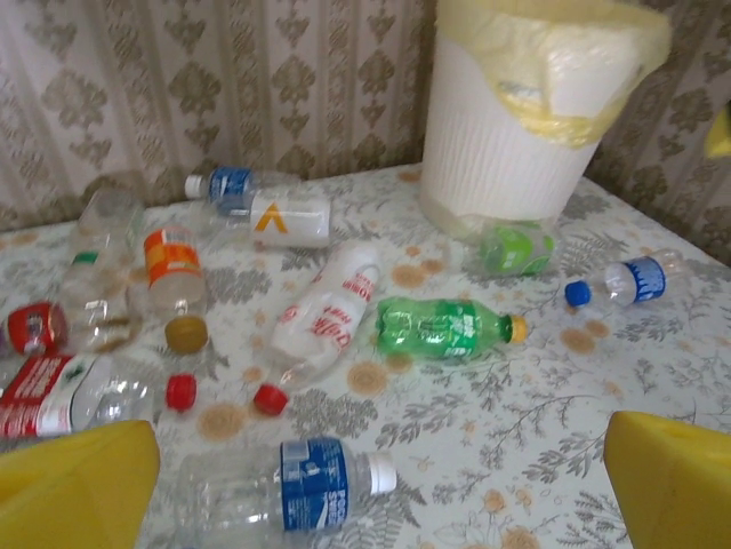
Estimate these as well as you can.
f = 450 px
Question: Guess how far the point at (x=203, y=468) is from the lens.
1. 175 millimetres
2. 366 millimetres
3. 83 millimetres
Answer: 2. 366 millimetres

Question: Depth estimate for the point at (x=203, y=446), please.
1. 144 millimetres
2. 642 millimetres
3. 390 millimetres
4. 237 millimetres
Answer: 3. 390 millimetres

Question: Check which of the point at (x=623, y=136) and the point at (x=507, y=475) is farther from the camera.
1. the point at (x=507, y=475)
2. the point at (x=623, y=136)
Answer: 2. the point at (x=623, y=136)

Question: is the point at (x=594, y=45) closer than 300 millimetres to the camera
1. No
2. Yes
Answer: 1. No

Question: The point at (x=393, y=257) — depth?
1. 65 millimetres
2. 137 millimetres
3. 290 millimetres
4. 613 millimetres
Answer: 4. 613 millimetres

